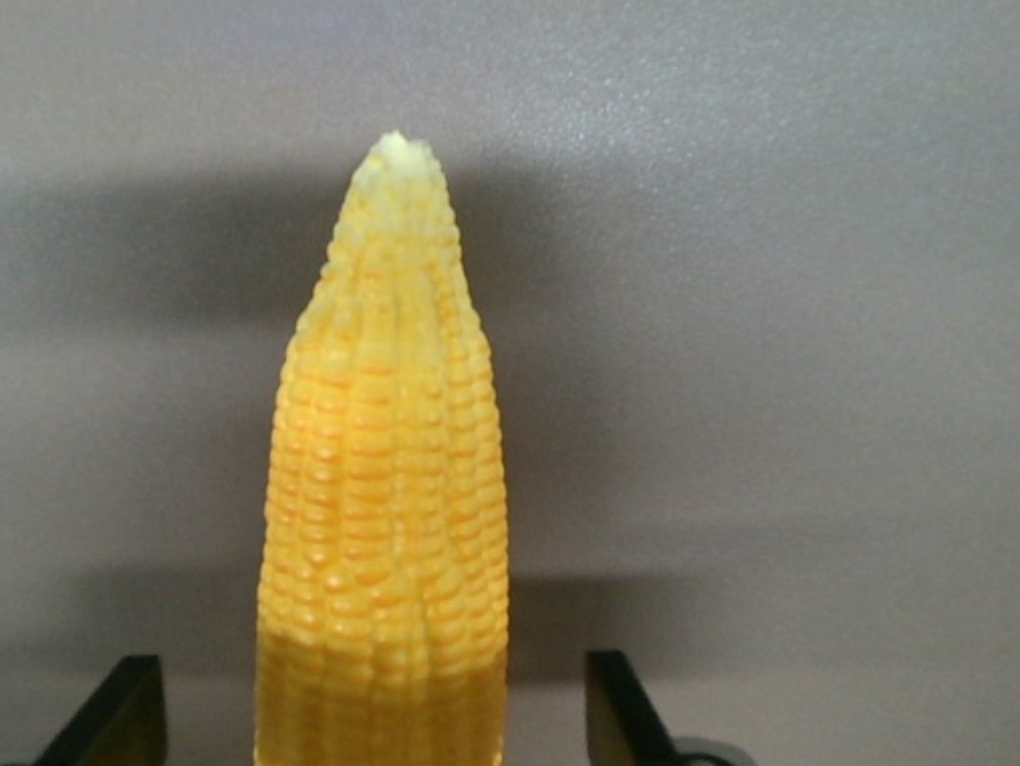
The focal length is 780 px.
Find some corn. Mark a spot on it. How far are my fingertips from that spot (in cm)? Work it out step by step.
Where the fingertips would meet: at (377, 668), depth ≈ 16.4 cm
Corn: at (386, 504), depth ≈ 12.9 cm
Ahead = object depth - fingertip depth = 12.9 - 16.4 = -3.5 cm
Right of the fingertips ≈ 0.4 cm
Down from the fingertips ≈ -4.0 cm
Distance = sqrt(ahead^2 + right^2 + down^2) = sqrt((-3.5)^2 + 0.4^2 + (-4.0)^2) = 5.3 cm
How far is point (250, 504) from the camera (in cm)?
16.6
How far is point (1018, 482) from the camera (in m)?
0.154
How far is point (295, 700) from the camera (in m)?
0.135
